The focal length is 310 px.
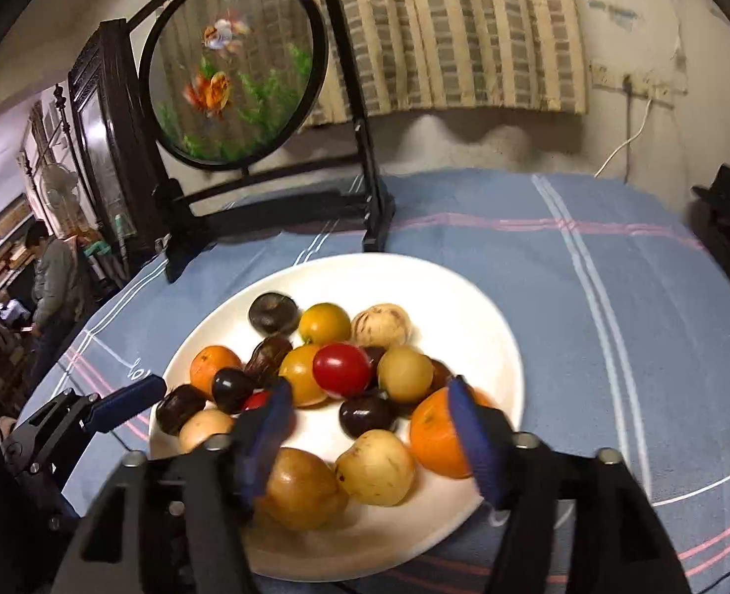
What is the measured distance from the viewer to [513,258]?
26.1 cm

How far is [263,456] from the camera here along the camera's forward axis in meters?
0.076

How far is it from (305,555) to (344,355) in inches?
4.30

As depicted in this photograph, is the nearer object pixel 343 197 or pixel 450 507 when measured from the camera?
pixel 450 507

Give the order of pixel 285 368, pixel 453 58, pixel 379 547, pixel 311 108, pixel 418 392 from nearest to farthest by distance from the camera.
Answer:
pixel 379 547 → pixel 418 392 → pixel 285 368 → pixel 311 108 → pixel 453 58

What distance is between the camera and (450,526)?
9.6cm

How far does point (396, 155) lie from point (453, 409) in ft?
3.186

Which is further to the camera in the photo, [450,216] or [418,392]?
[450,216]

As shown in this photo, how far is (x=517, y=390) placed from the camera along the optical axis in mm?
139

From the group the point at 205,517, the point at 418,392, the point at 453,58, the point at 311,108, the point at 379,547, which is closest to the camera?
the point at 205,517

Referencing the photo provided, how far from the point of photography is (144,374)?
9.93 inches

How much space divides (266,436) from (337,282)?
198 mm

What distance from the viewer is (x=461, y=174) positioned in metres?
0.451

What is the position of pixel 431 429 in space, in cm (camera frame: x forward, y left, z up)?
(12.3, -2.9, -5.9)

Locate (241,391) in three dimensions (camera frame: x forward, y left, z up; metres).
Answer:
(0.172, 0.077, -0.058)

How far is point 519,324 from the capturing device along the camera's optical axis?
0.668 ft

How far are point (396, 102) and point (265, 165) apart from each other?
586 mm

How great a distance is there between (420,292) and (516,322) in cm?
7.8

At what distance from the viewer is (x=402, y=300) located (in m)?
0.242

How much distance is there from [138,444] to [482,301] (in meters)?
0.303

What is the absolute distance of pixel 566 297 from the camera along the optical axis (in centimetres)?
20.8

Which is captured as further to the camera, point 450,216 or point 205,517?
point 450,216

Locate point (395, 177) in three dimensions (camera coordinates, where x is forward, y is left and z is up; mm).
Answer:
(503, -53, 209)
